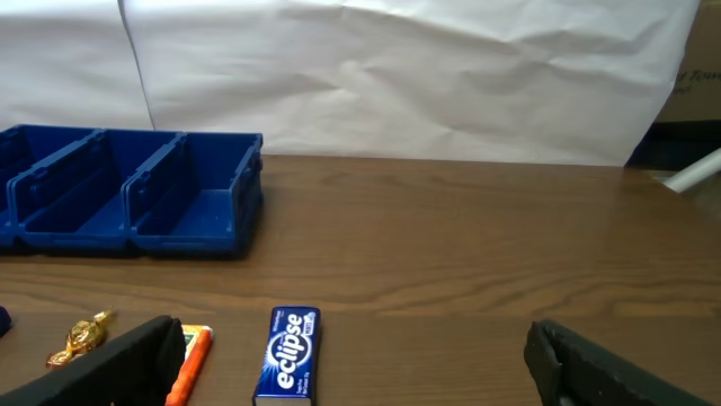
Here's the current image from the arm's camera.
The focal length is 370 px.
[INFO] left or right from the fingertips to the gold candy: left
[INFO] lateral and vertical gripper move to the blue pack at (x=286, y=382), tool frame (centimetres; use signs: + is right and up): -4.8, -13.8
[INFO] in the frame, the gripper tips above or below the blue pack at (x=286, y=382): above
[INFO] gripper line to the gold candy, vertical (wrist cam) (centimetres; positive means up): -14.0
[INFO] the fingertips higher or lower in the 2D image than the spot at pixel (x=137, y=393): higher
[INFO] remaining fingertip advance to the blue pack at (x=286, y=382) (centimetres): 8.1
